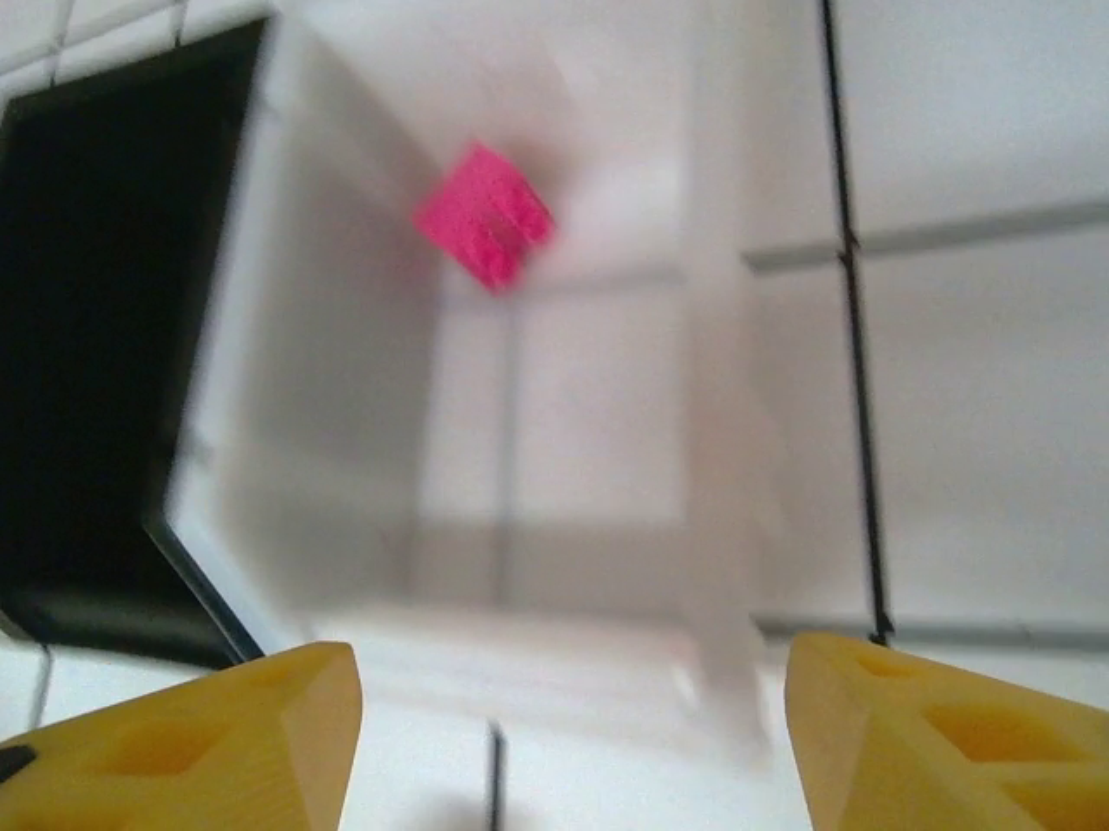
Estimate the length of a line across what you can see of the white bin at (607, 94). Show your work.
Actual size: about 13.6 cm
Opposite edges: (202, 347), (745, 378)
Apparent size = sqrt((745 - 202)^2 + (378 - 347)^2) = 544 px
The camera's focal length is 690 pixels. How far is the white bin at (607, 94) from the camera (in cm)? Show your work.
Depth = focal length * actual size / apparent size = 690 * 13.6 / 544 = 17.2 cm
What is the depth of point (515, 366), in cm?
21.3
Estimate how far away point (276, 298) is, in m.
0.154
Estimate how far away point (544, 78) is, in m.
0.186
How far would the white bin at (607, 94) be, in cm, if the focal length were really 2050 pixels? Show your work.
Depth = focal length * actual size / apparent size = 2050 * 13.6 / 544 = 51.2 cm
